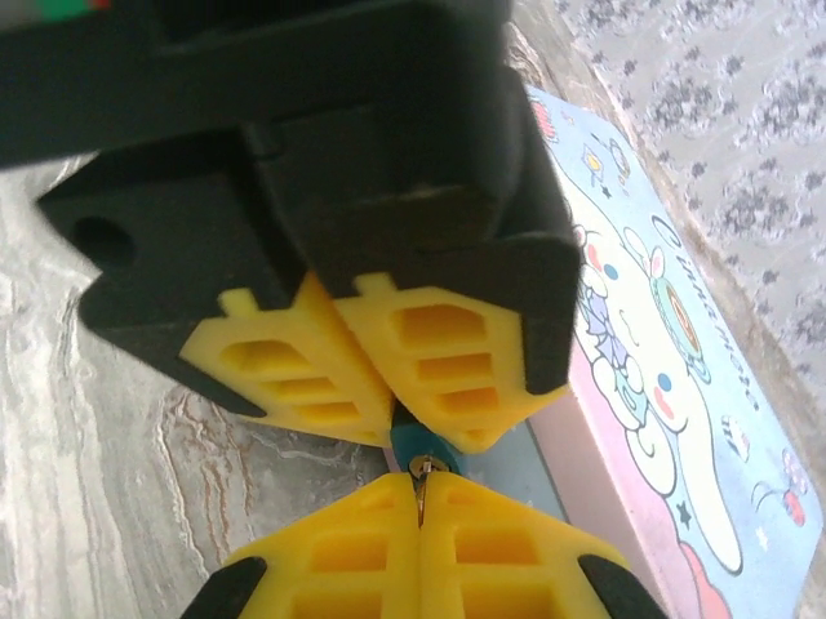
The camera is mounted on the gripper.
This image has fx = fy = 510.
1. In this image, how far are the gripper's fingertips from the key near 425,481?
Close to 0.9 centimeters.
